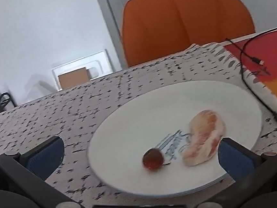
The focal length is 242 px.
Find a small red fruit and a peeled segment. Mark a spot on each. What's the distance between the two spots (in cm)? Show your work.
Small red fruit: at (153, 159), depth ≈ 24.5 cm
Peeled segment: at (204, 138), depth ≈ 25.3 cm
Gap across the image ≈ 6.0 cm
Depth gap = 25.3 − 24.5 = 0.8 cm
Distance = √(gap across the image² + depth gap²) = √(6.0² + 0.8²) = 6.1 cm
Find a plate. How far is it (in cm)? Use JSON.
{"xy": [230, 100], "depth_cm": 29.1}
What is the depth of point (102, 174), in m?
0.23
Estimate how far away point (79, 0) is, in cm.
166.2
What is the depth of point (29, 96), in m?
1.67
